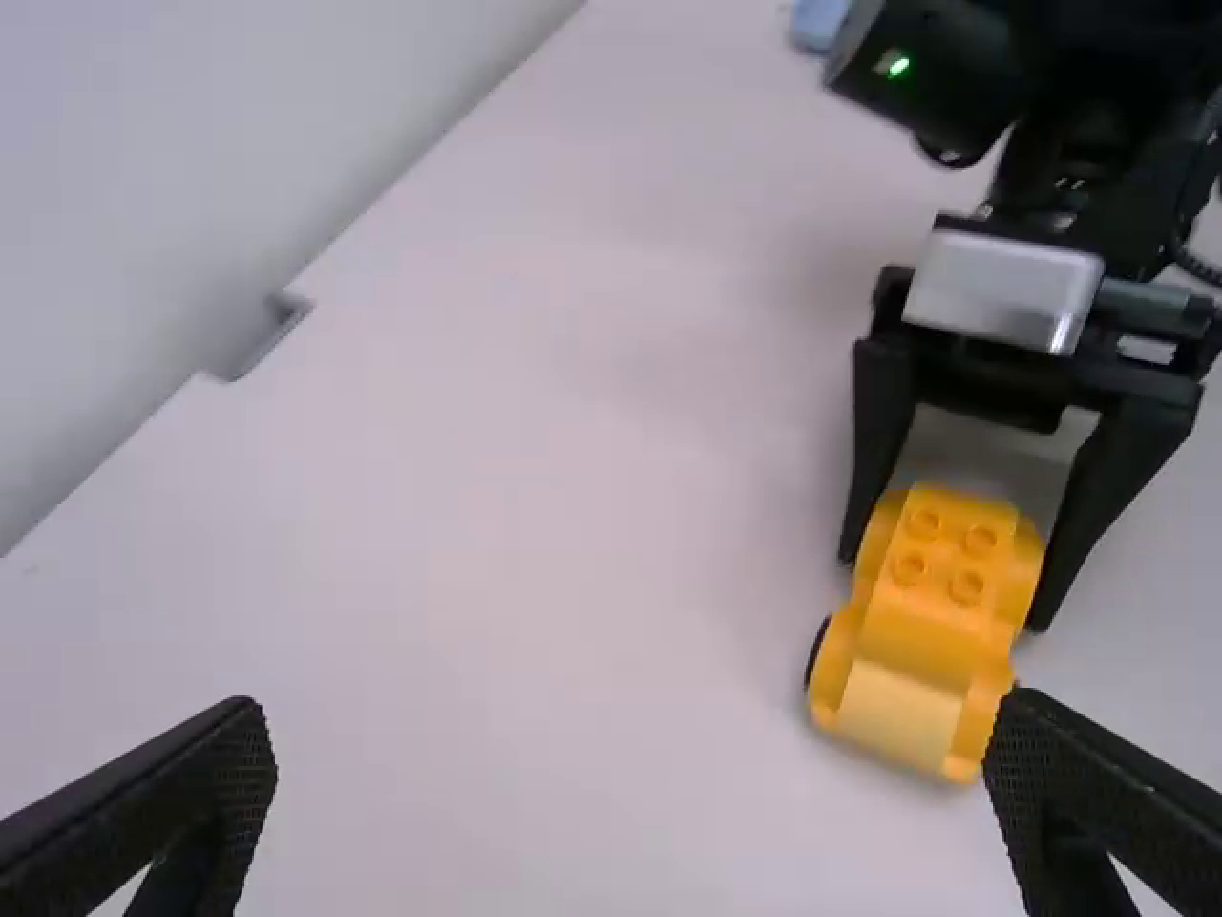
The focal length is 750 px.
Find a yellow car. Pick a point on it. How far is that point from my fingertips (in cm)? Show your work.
Where the fingertips would meet: at (631, 736), depth: about 9.5 cm
Yellow car: at (927, 631), depth: about 21.8 cm
Forward = object depth - fingertip depth = 21.8 - 9.5 = 12.3 cm
Right of the fingertips: about 8.7 cm
Down from the fingertips: about 1.4 cm
Distance = sqrt(forward^2 + right^2 + down^2) = sqrt(12.3^2 + 8.7^2 + 1.4^2) = 15.1 cm
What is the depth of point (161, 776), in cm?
7.3
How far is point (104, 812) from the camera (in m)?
0.066
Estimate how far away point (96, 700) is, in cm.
29.7
